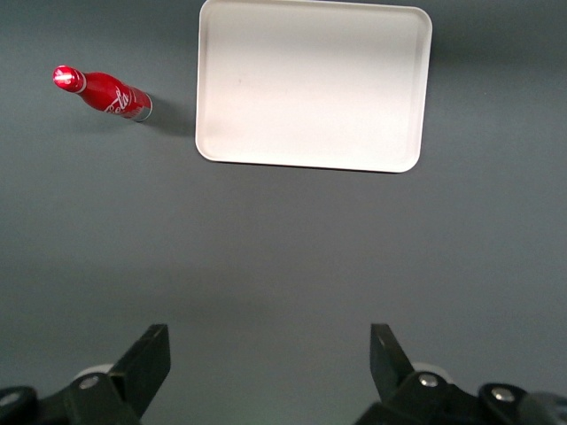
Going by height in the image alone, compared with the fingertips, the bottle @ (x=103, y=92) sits higher.
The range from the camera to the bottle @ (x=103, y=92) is 45.7 centimeters.
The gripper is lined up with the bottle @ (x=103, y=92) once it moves 24.1 centimeters left and 17.6 centimeters up.
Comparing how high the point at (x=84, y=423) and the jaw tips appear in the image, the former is lower.
